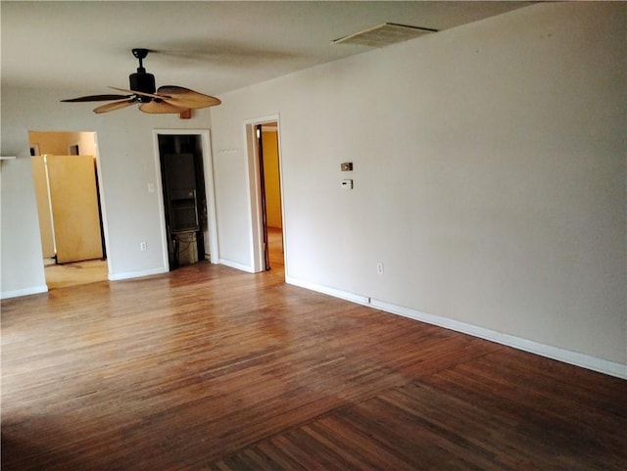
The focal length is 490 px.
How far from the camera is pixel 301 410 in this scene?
281 centimetres

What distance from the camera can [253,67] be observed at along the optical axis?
15.6 ft

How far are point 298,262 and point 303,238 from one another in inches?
12.9

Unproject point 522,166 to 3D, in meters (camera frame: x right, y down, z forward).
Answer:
(1.44, -0.47, 3.35)

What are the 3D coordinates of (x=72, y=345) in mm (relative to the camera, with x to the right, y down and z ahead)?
(-1995, 910, 4043)

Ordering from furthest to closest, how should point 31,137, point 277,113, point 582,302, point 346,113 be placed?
point 31,137
point 277,113
point 346,113
point 582,302

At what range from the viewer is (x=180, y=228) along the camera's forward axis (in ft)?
23.3

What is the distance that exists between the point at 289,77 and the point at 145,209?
274cm

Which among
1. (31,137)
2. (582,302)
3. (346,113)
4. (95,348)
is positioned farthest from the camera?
(31,137)

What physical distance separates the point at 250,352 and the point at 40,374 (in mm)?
1487

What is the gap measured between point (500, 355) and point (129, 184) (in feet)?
16.5

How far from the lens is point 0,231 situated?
18.3 feet

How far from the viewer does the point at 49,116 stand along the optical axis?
18.9ft

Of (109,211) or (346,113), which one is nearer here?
(346,113)

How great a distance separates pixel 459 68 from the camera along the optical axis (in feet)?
12.0

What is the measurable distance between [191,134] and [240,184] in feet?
3.75

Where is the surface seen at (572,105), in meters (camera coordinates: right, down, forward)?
(1.62, -0.82, 3.05)

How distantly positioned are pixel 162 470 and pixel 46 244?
6.72 m

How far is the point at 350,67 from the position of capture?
457cm

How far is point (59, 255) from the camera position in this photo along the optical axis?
768 centimetres

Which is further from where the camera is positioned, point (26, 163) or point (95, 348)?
point (26, 163)

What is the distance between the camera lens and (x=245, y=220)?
6.46 meters

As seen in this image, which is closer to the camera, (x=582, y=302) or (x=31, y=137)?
(x=582, y=302)
